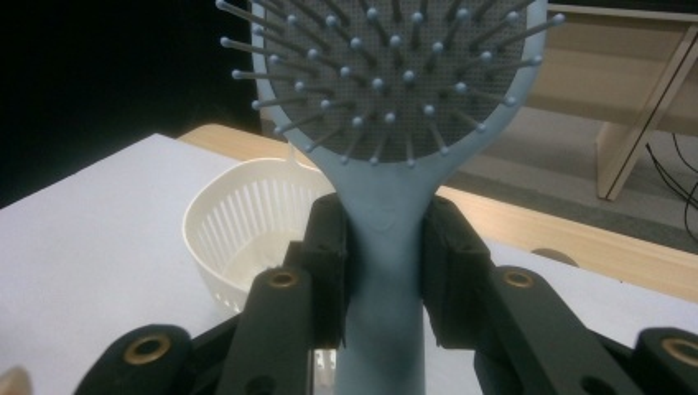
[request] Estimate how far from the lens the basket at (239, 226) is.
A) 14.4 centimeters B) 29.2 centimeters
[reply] B)
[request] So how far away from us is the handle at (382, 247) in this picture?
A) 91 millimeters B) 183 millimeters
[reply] A)
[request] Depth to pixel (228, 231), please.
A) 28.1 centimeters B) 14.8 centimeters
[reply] A)
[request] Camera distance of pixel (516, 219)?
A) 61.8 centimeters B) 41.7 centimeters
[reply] B)
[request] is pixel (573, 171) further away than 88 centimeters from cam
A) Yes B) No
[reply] A)
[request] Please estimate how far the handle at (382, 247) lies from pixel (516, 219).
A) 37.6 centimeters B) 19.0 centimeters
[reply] A)
